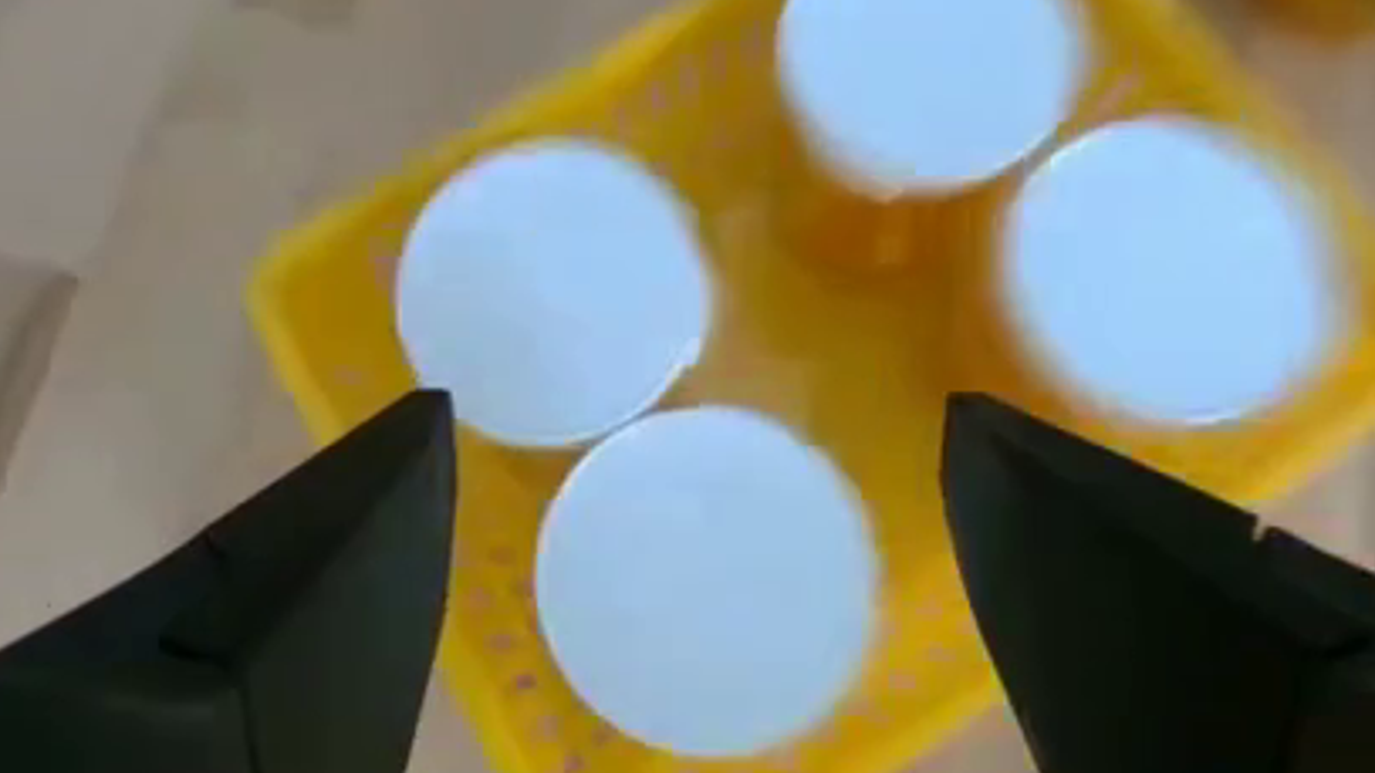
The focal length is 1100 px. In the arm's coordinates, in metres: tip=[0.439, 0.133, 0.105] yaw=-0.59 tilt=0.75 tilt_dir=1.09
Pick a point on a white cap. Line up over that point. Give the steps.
White cap: pixel (707, 545)
Where the gripper would land: (723, 494)
Error right in the picture ~ -0.002 m
Error up in the picture ~ -0.006 m
Picture right, in the arm's axes = (cos(yaw), sin(yaw)) = (cos(-0.59), sin(-0.59)) = (0.831, -0.556)
Picture up, in the arm's axes = (-sin(yaw), cos(yaw)) = (0.556, 0.831)
Move = error right * picture right + error up * picture up = -0.002 * (0.831, -0.556) + (-0.006) * (0.556, 0.831) = (-0.005, -0.004) m
Goal = tip + move = (0.439, 0.133) + (-0.005, -0.004) = (0.434, 0.129) m
Length of the move = sqrt((-0.005)**2 + (-0.004)**2) = 0.006 m
Lined up already (within 0.02 m)? 0.006 < 0.02, so yes
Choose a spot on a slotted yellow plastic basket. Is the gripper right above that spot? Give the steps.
Slotted yellow plastic basket: pixel (842, 356)
Where the gripper would land: (723, 494)
Error right in the picture ~ 0.025 m
Error up in the picture ~ 0.037 m
Picture right, in the arm's axes = (cos(yaw), sin(yaw)) = (cos(-0.59), sin(-0.59)) = (0.831, -0.556)
Picture up, in the arm's axes = (-sin(yaw), cos(yaw)) = (0.556, 0.831)
Move = error right * picture right + error up * picture up = 0.025 * (0.831, -0.556) + 0.037 * (0.556, 0.831) = (0.041, 0.017) m
Goal = tip + move = (0.439, 0.133) + (0.041, 0.017) = (0.480, 0.150) m
Length of the move = sqrt(0.041**2 + 0.017**2) = 0.044 m
Lined up (within 0.02 m)? 0.044 >= 0.02, so no
